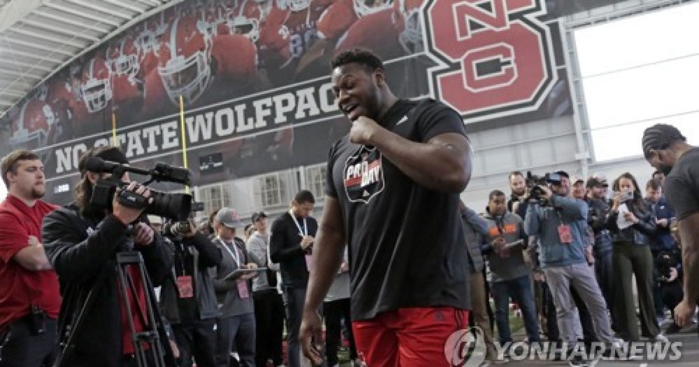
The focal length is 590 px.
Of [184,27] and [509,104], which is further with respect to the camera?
[184,27]

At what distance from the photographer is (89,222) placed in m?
2.19

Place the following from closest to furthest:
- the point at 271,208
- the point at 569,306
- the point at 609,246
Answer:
the point at 569,306, the point at 609,246, the point at 271,208

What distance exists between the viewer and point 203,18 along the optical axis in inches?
523

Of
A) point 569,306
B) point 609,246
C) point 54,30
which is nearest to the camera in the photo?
point 569,306

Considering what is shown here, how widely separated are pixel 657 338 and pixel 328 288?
434 cm

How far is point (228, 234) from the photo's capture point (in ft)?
16.5

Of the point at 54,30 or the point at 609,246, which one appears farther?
the point at 54,30

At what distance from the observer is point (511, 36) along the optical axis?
10.0m

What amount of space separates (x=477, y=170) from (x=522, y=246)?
5213mm

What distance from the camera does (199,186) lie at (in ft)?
41.2

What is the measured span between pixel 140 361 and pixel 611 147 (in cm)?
895

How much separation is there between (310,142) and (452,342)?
10.1 metres

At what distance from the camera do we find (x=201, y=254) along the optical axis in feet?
13.9

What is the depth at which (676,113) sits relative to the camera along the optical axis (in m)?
8.84

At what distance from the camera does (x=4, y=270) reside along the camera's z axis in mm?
2707

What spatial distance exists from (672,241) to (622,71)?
426cm

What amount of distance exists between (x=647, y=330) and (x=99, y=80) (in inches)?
523

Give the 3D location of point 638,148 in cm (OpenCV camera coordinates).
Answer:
(443, -53, 909)

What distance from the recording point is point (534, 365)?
4.61 m

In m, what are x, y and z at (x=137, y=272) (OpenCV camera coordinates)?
(-0.78, 0.33, 2.18)

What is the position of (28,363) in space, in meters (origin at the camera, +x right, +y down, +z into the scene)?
(-1.42, 0.80, 2.61)

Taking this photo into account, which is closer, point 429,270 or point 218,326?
point 429,270
